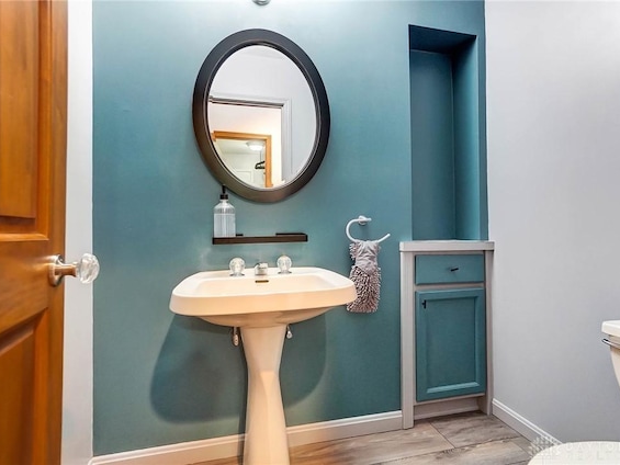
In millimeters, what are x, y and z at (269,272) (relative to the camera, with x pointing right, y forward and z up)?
(-180, 1500, -175)

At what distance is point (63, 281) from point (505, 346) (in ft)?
6.24

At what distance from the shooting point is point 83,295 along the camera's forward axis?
1.29m

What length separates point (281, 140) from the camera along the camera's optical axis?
62.5 inches

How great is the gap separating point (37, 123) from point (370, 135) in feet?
4.57

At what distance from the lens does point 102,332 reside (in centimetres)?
140

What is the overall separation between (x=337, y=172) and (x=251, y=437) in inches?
46.3

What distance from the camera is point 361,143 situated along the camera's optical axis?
1.71 meters

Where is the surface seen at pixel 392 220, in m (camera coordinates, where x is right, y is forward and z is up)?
(0.41, 1.75, 0.06)

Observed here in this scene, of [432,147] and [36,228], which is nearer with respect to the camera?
[36,228]

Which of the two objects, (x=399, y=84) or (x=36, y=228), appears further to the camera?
(x=399, y=84)

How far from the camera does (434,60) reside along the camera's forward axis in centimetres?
212

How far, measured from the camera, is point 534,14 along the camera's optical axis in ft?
5.24

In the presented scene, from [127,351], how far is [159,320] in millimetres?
175

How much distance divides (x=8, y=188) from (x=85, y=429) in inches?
46.8

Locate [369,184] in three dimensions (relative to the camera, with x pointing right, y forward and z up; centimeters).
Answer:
(29, 172, 24)

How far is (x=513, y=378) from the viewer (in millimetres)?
1722

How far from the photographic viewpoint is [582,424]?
54.2 inches

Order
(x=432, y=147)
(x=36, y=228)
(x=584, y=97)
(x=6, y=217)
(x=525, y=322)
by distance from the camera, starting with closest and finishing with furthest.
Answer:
1. (x=6, y=217)
2. (x=36, y=228)
3. (x=584, y=97)
4. (x=525, y=322)
5. (x=432, y=147)

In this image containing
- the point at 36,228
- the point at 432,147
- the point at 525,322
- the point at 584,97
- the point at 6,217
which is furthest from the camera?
the point at 432,147

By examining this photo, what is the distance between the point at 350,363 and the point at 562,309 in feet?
3.05

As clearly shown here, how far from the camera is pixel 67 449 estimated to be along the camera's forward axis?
3.57 ft
